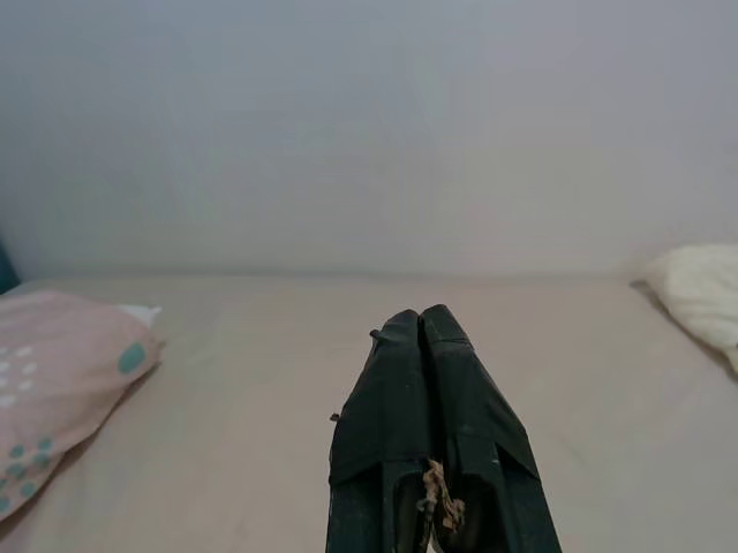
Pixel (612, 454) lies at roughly 52.5 cm from the camera.
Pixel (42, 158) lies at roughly 85.9 cm from the camera.
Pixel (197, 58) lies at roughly 78.2 cm from the camera.
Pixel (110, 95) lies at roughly 81.4 cm from the camera.
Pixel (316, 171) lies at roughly 81.5 cm from the camera.
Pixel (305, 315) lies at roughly 78.4 cm from the camera.
